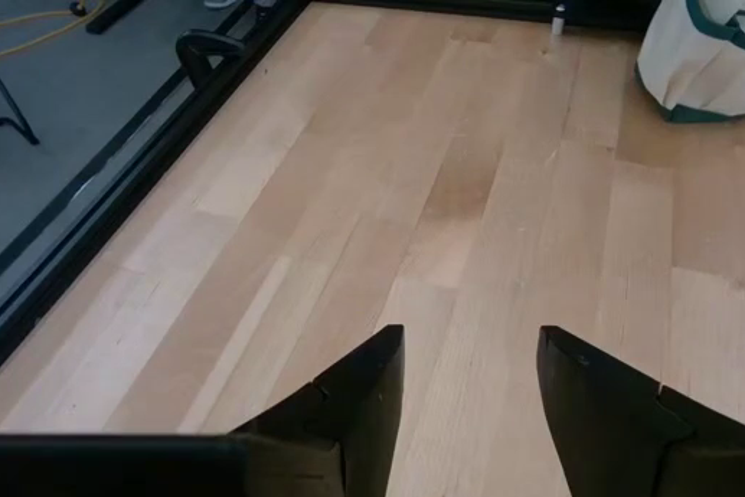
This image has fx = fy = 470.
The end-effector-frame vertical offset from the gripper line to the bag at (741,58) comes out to 0.083 m up.
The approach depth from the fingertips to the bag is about 0.293 m.
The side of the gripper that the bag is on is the right.
